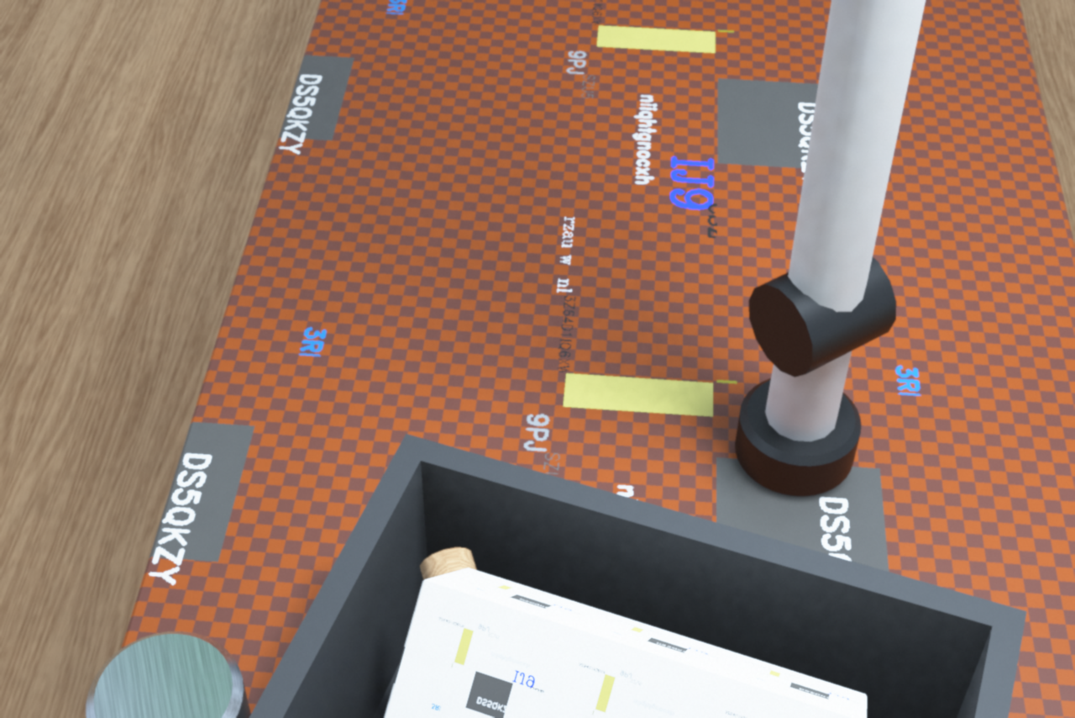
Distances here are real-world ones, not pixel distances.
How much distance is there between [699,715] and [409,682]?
0.393 ft

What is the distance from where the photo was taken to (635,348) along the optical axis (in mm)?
976

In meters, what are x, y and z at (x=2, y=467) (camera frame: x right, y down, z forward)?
(-0.651, 0.131, 1.913)

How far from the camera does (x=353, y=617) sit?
2.362 ft

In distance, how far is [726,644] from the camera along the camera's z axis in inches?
30.53

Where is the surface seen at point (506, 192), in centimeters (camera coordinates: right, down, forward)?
(-2.1, -11.4, 107.7)

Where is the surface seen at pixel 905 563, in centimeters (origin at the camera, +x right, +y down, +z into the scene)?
(20.3, 11.2, 86.6)

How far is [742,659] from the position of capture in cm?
67.9

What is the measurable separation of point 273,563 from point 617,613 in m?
0.199

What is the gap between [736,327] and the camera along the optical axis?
990 mm

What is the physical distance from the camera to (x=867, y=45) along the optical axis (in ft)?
2.264

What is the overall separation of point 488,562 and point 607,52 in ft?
1.706

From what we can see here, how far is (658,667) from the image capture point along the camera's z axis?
62.8cm

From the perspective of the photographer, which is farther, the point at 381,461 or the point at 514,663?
the point at 381,461

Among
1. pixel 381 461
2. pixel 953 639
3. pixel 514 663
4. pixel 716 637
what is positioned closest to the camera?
pixel 514 663

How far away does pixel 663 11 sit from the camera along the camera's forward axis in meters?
1.227

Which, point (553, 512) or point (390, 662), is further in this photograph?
point (390, 662)

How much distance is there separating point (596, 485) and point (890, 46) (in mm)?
321

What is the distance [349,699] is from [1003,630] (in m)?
0.302

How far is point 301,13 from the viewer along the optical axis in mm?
2573

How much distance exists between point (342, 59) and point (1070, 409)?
22.87 inches

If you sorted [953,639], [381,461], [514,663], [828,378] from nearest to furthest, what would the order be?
[514,663], [953,639], [828,378], [381,461]

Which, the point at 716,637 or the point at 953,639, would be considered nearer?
the point at 953,639
